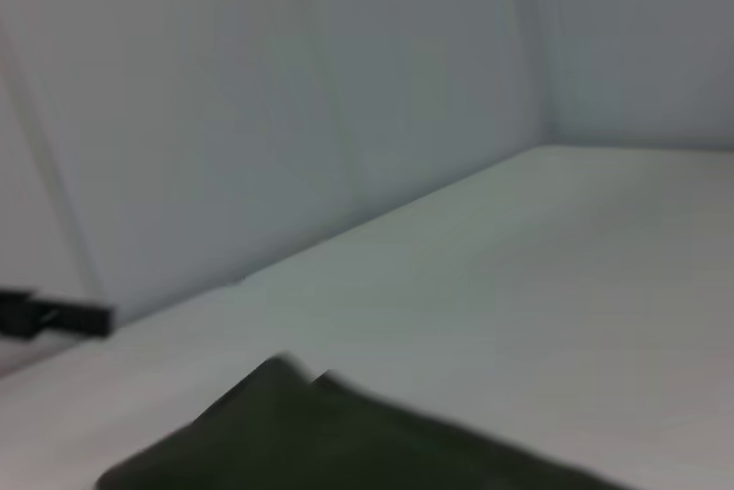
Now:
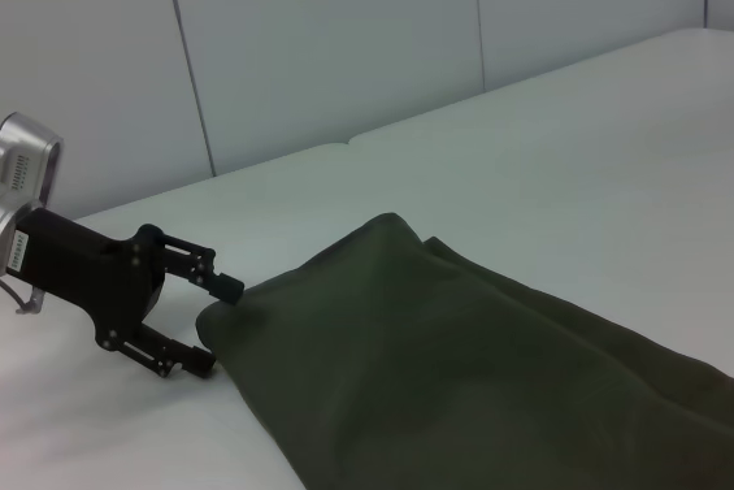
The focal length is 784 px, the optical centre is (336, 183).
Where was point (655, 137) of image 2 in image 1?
[518, 251]
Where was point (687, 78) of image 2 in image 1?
[542, 192]
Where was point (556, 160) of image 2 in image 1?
[432, 282]
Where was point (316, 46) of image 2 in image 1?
[196, 195]
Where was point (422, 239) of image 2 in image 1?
[311, 379]
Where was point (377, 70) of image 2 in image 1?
[258, 212]
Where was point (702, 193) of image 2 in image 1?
[562, 301]
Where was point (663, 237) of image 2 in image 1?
[531, 348]
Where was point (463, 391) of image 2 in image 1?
out of view
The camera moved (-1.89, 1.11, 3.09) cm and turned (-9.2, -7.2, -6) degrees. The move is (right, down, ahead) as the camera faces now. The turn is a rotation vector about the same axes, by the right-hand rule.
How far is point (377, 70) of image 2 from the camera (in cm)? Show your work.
Same point in image 1: (258, 212)
Lens distortion: small
Corrected for the turn = (258, 212) rotated by (9.2, 7.2, 6) degrees = (361, 83)
Disparity in x = 361 − 377 = -16 px
Pixels from centre = 361 − 336 = 25 px
Depth = (focal length × move right − pixels from centre × move ahead) / disparity = (784 × (-1.89) − 25 × 3.09) / (-16) = (-1481.76 − 77.25) / (-16) = -1559.01 / (-16) = 97.4 cm
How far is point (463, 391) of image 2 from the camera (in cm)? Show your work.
Same point in image 1: out of view, so can't triangulate
Depth ≈ 46.2 cm
